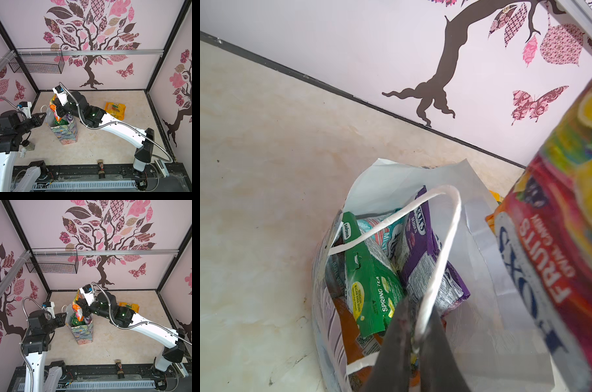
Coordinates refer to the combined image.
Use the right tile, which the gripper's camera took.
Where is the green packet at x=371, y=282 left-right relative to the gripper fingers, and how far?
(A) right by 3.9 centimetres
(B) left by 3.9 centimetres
B
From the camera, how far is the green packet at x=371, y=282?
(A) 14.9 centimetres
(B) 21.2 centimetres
B
